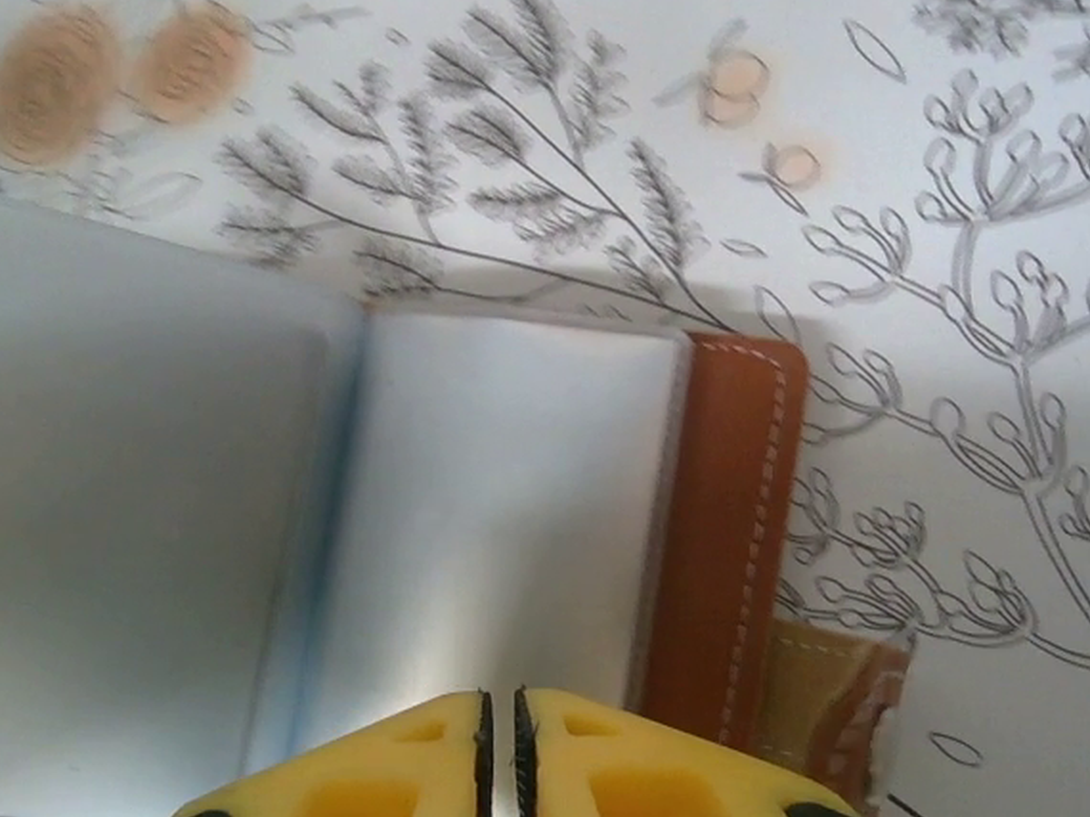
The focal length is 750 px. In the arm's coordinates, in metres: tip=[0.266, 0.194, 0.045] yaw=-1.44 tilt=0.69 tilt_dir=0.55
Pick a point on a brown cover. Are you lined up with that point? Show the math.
Brown cover: at (704, 682)
Spot straight below the gripper: (564, 689)
Gap right in the image ≈ 0.023 m
Gap up in the image ≈ 0.003 m
Image right, in the arm's axes = (cos(yaw), sin(yaw)) = (cos(-1.44), sin(-1.44)) = (0.130, -0.991)
Image up, in the arm's axes = (-sin(yaw), cos(yaw)) = (0.991, 0.130)
Move = gap right × image right + gap up × image up = 0.023 × (0.130, -0.991) + 0.003 × (0.991, 0.130) = (0.006, -0.022) m
New position = tip + move = (0.266, 0.194) + (0.006, -0.022) = (0.272, 0.172) m
Length of the move = √(0.006² + (-0.022)²) = 0.023 m
Lined up (within 0.02 m)? 0.023 ≥ 0.02, so no
